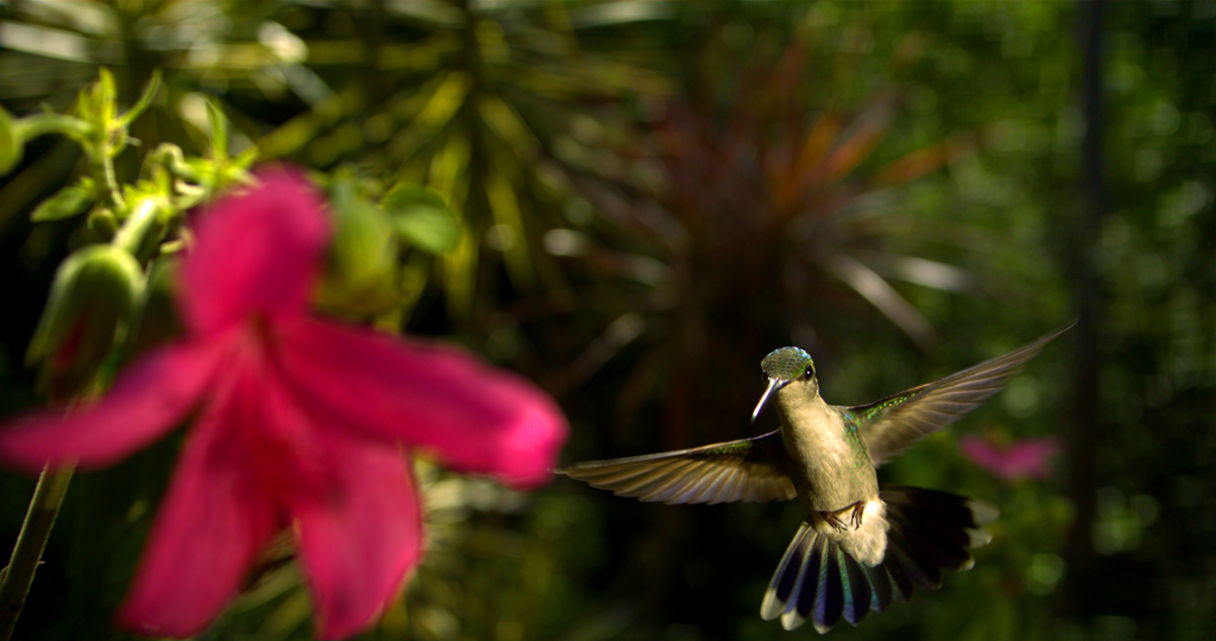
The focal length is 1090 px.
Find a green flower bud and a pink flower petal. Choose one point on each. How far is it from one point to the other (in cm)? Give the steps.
Green flower bud: pixel (84, 317), depth ≈ 15.0 cm
Pink flower petal: pixel (426, 398), depth ≈ 13.1 cm
Offset across the image ≈ 5.1 cm
Depth offset = 15.0 − 13.1 = 1.9 cm
Straight-line distance = √(offset across the image² + depth offset²) = √(5.1² + 1.9²) = 5.4 cm
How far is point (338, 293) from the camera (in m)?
0.141
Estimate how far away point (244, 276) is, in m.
0.125
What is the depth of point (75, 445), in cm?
11.8
